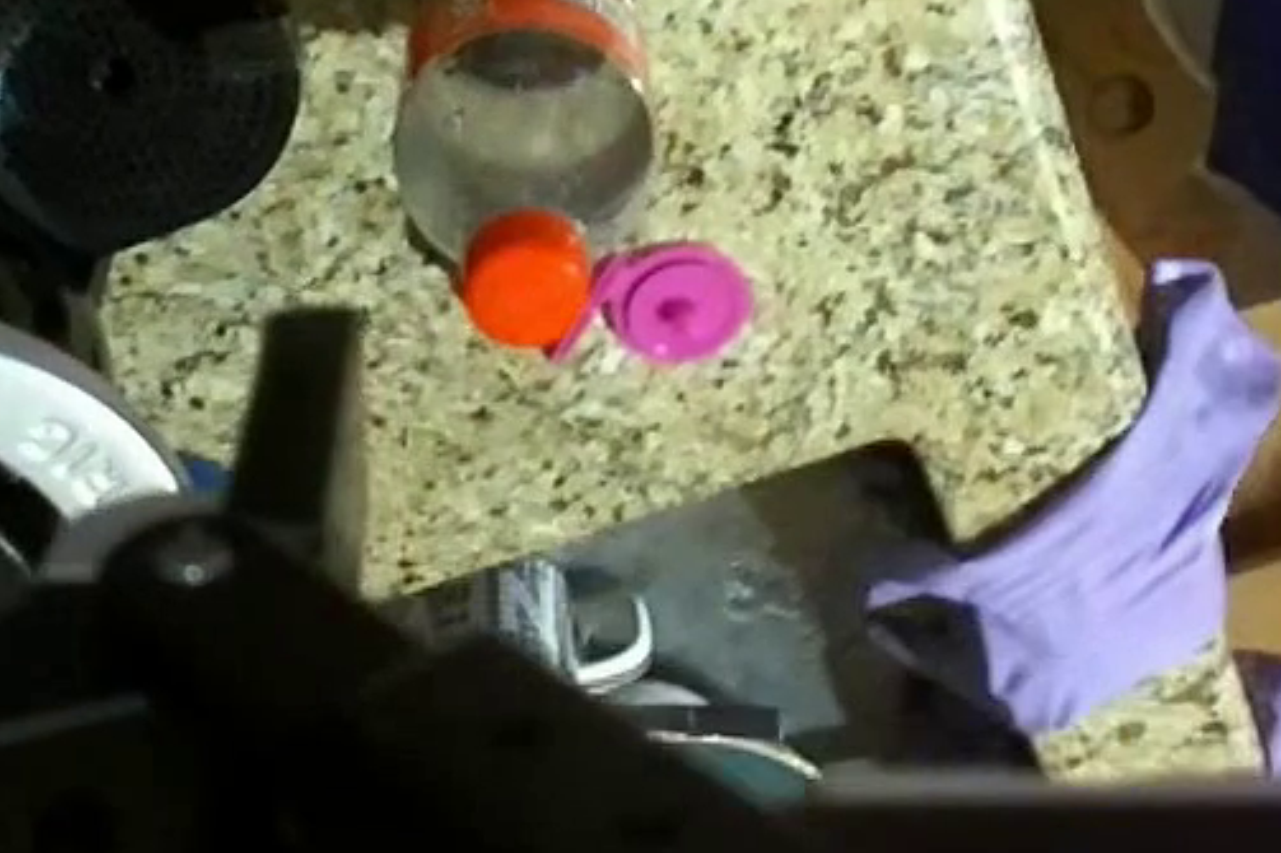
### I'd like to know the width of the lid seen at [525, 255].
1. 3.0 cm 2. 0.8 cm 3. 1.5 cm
1.

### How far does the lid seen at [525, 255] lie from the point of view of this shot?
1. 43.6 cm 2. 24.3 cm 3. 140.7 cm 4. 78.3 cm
1.

